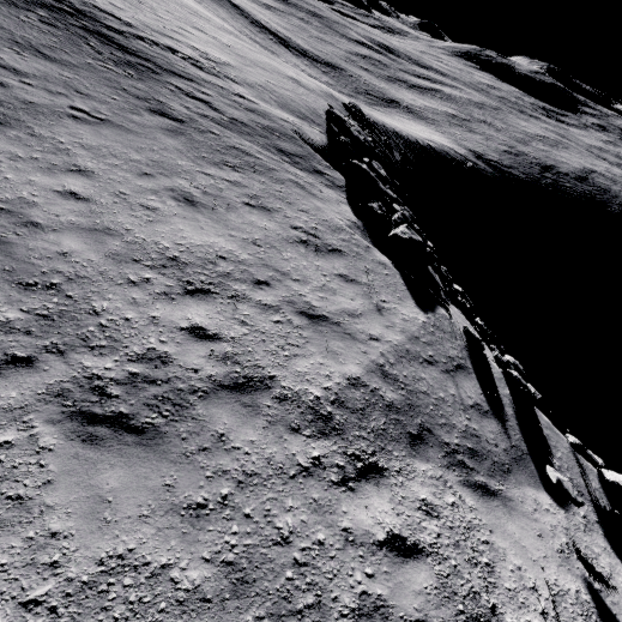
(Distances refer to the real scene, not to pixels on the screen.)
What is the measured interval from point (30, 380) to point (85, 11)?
1885 cm

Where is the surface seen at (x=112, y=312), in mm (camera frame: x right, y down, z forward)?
(-2976, 23, 5871)

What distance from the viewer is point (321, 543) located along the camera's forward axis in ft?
14.3

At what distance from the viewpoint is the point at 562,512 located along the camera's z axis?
689cm

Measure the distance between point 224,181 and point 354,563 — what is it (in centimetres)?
922

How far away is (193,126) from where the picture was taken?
12.4 metres

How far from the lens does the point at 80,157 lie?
876 centimetres

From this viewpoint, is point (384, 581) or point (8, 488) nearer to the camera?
point (8, 488)

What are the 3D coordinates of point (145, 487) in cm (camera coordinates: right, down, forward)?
(-180, 193, 421)

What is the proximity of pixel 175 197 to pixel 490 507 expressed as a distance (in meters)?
8.82

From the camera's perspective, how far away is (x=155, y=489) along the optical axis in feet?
13.9

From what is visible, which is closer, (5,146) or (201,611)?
(201,611)

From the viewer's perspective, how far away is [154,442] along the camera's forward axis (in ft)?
15.1

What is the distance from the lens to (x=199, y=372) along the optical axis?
5566 millimetres

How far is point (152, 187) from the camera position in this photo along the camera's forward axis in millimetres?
8889

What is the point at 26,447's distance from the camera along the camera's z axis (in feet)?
13.6

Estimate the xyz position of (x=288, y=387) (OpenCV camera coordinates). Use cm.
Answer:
(-34, 119, 592)

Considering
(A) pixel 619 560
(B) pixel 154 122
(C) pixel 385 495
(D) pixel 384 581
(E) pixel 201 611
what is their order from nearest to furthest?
(E) pixel 201 611 → (D) pixel 384 581 → (C) pixel 385 495 → (A) pixel 619 560 → (B) pixel 154 122

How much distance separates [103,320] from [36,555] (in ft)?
10.1

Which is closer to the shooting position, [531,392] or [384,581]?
[384,581]

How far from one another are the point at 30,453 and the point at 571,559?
25.6 feet

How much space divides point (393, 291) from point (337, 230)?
8.10ft

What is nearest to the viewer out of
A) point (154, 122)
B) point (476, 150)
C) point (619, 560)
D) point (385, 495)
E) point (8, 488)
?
point (8, 488)
